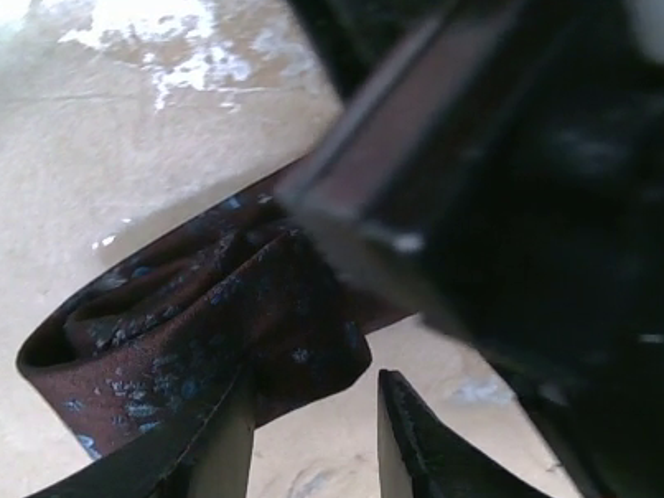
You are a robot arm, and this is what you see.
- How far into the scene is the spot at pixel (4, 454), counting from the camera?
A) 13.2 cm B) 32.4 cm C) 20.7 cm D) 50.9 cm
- C)
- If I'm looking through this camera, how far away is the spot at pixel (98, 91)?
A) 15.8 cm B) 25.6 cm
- A)
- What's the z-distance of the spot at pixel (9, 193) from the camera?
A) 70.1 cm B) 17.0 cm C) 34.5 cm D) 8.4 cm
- B)
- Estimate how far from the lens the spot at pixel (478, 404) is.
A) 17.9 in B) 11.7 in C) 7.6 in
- C)
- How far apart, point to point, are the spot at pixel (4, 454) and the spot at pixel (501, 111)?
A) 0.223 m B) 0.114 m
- A)
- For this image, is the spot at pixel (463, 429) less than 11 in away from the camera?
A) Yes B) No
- A)
